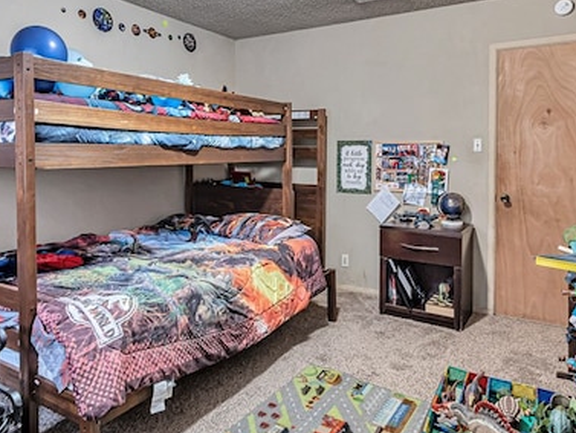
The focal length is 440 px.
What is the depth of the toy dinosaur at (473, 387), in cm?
145.4
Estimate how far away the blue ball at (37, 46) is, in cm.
202.1
